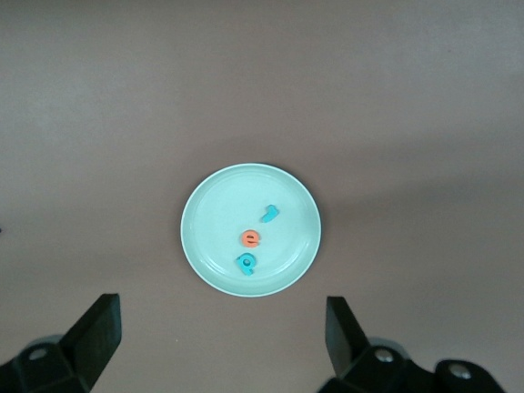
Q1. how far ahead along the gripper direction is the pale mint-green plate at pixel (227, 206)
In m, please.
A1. 0.346

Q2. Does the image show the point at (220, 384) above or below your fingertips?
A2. Below.

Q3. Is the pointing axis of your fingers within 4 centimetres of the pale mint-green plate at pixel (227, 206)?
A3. Yes.

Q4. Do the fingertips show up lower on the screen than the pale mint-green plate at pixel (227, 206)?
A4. Yes.

